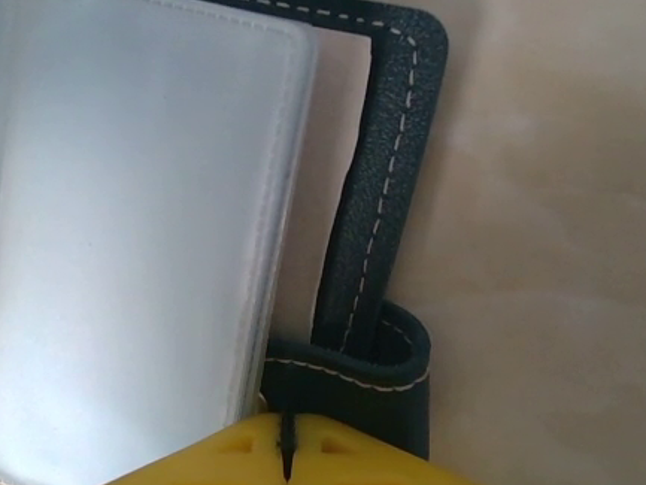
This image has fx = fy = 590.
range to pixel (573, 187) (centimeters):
8
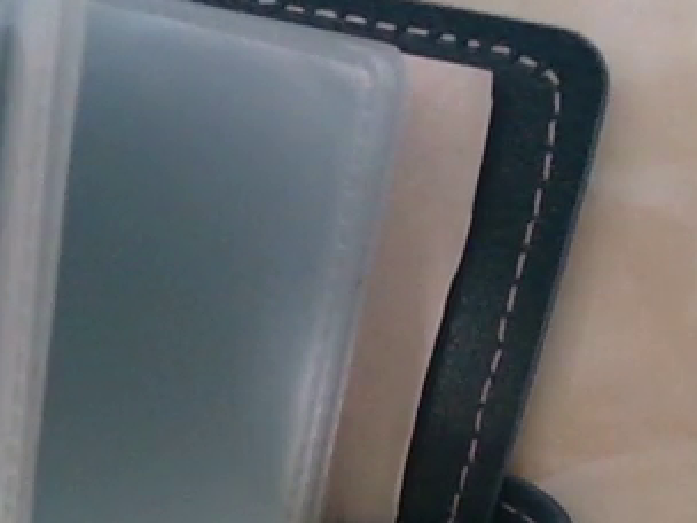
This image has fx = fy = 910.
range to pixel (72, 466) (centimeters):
9
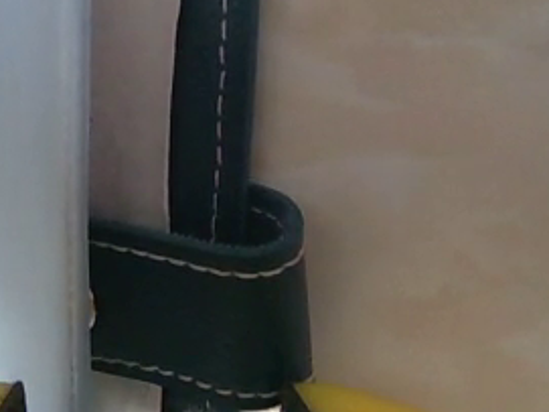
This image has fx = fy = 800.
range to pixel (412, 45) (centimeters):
9
